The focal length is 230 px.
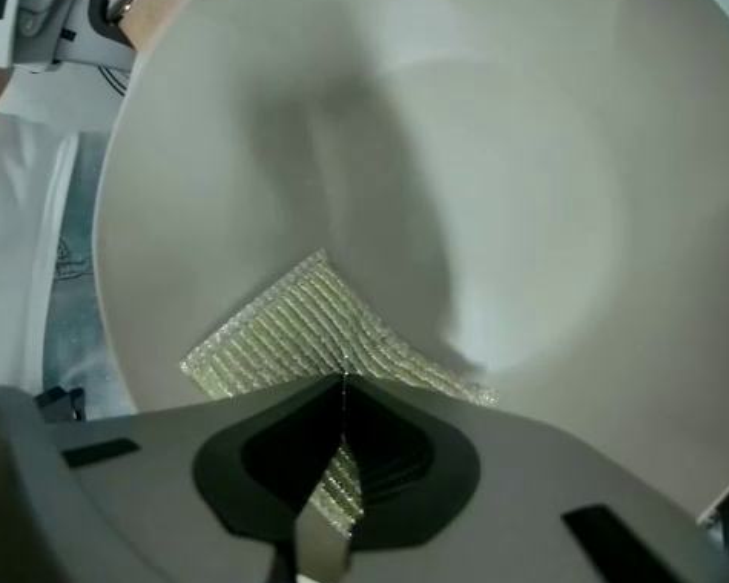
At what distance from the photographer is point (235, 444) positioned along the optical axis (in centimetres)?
5.2

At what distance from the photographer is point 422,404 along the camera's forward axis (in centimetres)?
8.4

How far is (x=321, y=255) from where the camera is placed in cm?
13.9

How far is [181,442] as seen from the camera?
4.4cm

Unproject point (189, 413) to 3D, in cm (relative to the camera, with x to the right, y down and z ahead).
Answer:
(-5.4, 4.0, 5.9)

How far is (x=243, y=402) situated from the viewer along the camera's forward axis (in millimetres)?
77

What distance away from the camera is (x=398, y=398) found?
0.090 metres

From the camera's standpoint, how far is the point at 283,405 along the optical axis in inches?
3.10

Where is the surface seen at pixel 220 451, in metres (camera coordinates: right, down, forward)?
(-0.035, 0.041, 0.046)

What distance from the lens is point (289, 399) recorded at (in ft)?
0.277

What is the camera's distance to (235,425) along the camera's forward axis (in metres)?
0.061

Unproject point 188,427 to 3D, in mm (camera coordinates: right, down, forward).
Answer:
(-49, 40, 51)
